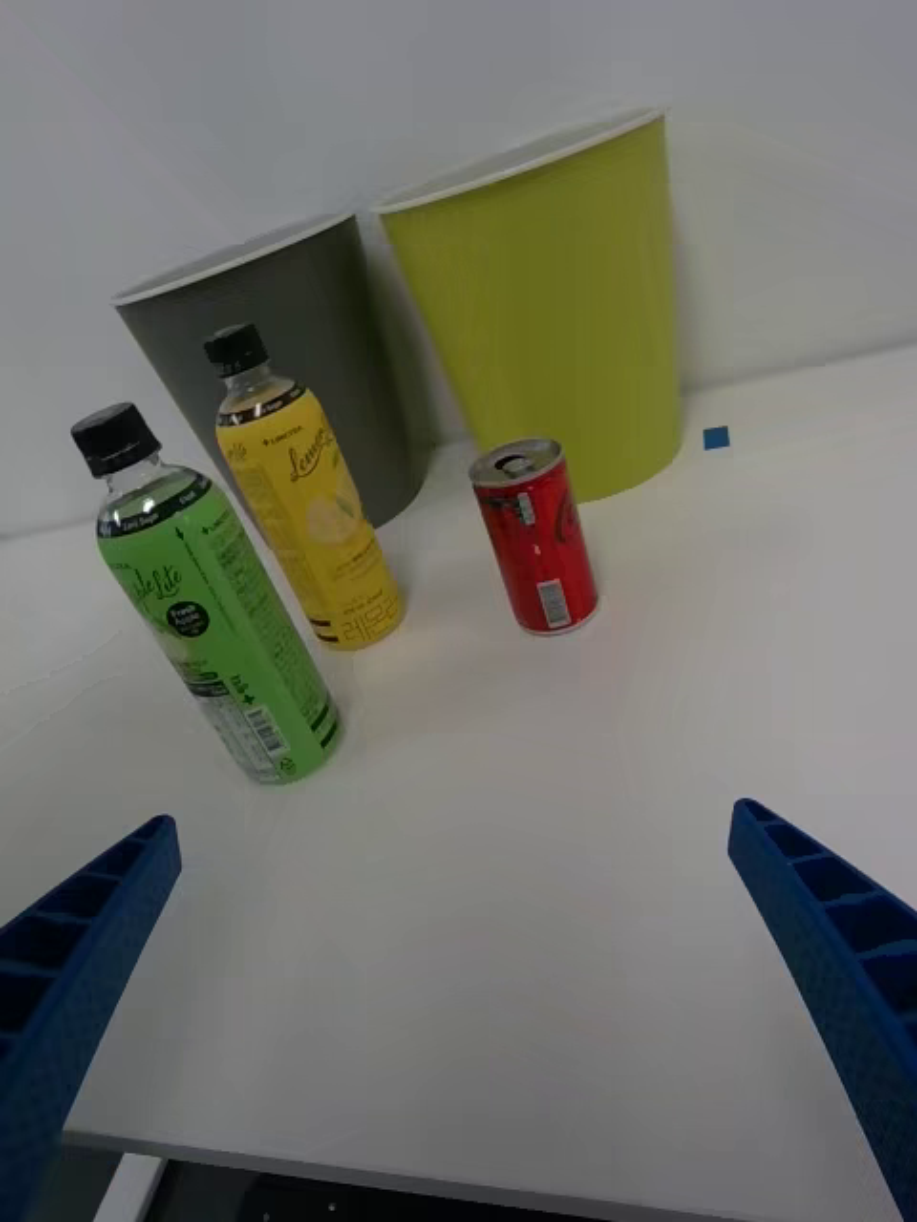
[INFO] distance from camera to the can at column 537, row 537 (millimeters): 406
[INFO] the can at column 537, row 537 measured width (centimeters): 5.0
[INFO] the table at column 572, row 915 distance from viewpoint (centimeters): 29.8
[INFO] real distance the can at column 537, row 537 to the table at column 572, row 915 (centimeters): 19.5
